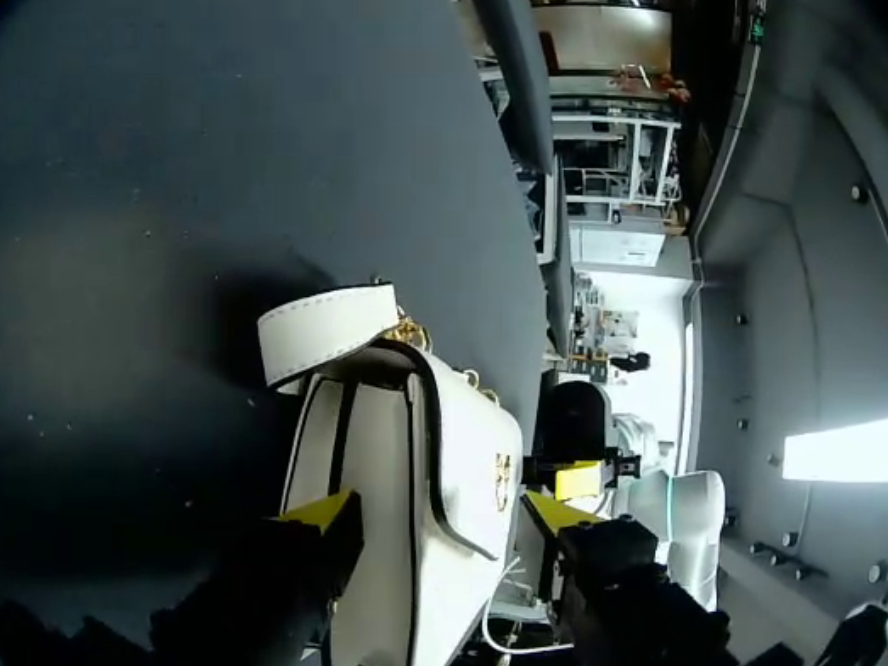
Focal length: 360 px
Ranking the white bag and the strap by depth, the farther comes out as the white bag.
